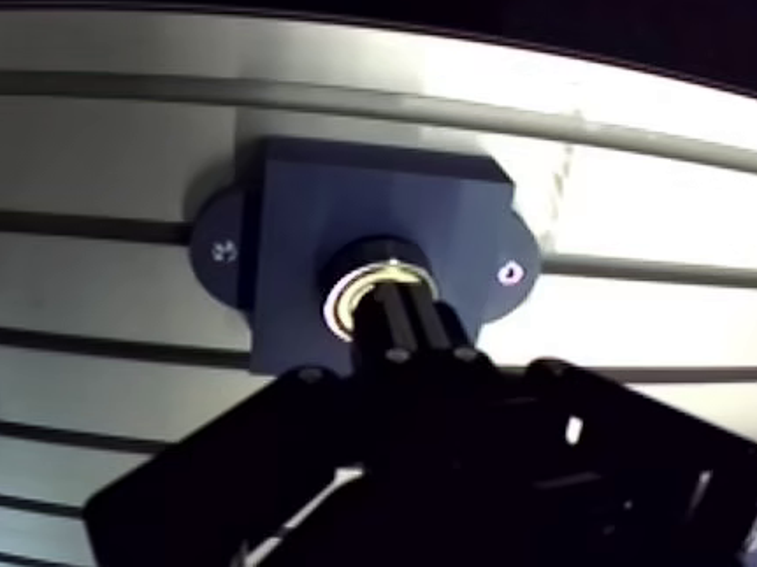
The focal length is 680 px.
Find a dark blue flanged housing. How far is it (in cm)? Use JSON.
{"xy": [294, 232], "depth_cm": 20.0}
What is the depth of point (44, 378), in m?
0.255
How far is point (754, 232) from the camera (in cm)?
22.5
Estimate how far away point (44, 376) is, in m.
0.254
